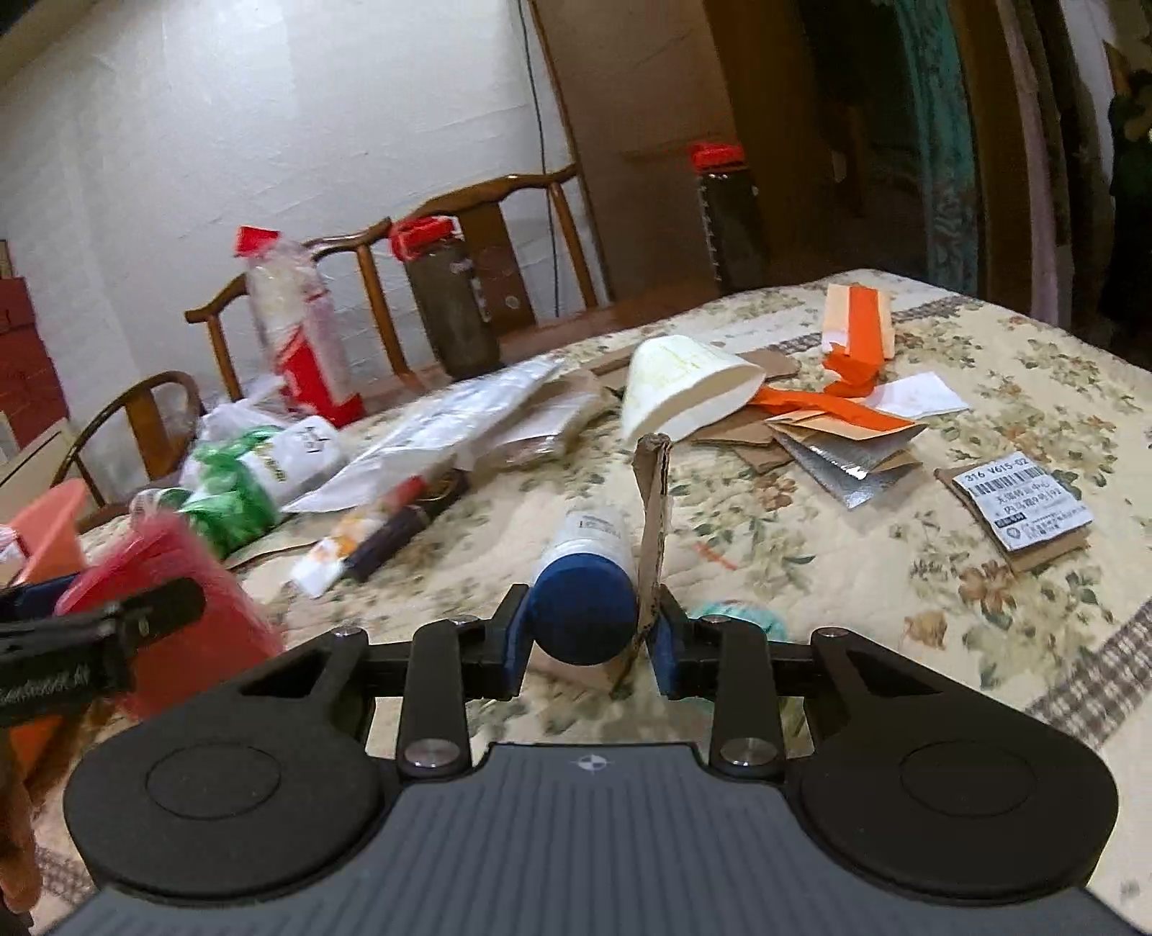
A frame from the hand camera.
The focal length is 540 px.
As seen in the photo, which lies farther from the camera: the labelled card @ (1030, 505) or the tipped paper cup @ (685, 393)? the tipped paper cup
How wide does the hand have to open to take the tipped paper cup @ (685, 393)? 89 mm
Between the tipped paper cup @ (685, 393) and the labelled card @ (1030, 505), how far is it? 198 mm
